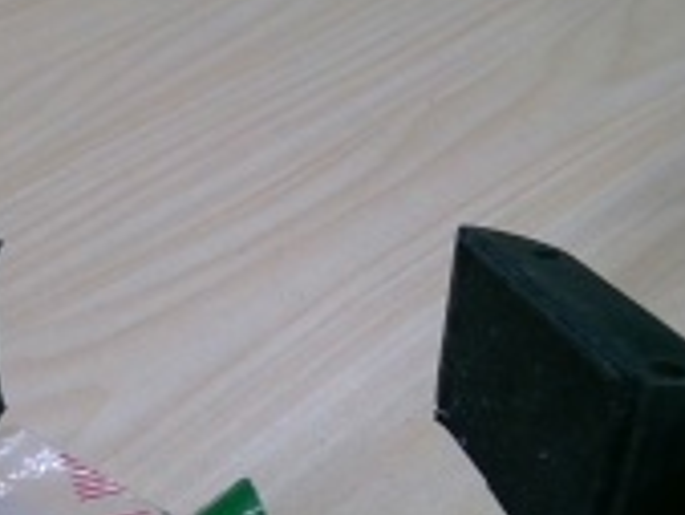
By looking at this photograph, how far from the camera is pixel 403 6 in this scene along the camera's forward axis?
344mm

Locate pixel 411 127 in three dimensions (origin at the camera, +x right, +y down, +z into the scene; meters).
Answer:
(0.020, -0.041, 0.293)

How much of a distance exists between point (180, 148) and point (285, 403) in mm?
102

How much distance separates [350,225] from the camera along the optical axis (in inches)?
10.25

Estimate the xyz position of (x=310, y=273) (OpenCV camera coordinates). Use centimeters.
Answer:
(-1.0, 0.5, 24.6)

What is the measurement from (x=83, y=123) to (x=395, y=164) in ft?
0.335

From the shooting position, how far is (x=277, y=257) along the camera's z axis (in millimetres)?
249

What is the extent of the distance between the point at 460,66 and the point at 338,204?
0.083 meters

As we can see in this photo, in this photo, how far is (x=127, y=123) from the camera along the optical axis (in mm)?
285

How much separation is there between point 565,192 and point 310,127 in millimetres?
79

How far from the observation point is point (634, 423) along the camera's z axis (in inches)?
3.15

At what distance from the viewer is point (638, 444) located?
0.264 feet

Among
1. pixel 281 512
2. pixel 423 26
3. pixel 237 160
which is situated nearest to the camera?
pixel 281 512

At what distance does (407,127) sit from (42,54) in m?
0.134

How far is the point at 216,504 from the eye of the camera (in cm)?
13.3

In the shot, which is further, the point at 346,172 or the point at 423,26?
the point at 423,26

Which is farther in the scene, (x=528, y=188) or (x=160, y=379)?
(x=528, y=188)

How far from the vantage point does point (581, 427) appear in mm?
85

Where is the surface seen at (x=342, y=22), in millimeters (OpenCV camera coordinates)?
(-2, -87, 334)

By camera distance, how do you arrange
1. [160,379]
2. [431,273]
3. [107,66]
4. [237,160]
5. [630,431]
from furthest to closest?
[107,66], [237,160], [431,273], [160,379], [630,431]

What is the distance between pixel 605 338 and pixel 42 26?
0.290m

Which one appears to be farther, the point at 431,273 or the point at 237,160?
the point at 237,160

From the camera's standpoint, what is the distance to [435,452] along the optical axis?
0.210 meters
